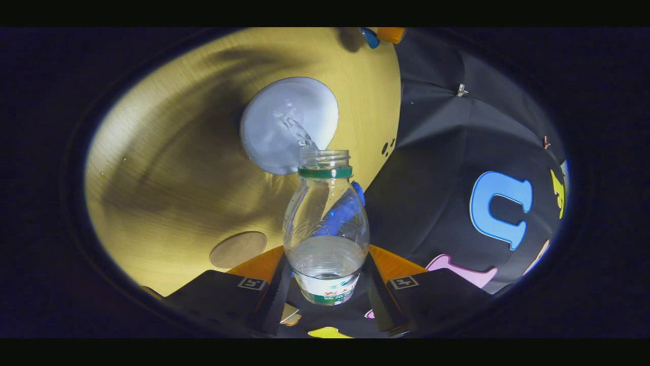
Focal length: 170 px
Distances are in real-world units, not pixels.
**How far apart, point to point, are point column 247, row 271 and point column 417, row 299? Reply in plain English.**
The straight-line distance between point column 247, row 271 and point column 417, row 299 is 101 mm.

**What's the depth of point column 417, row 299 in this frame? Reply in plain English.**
The camera sees point column 417, row 299 at a depth of 55 mm.

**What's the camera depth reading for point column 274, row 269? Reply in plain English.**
Relative to the camera, point column 274, row 269 sits at a depth of 98 mm.

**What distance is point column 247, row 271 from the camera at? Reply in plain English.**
The camera depth at point column 247, row 271 is 92 mm.

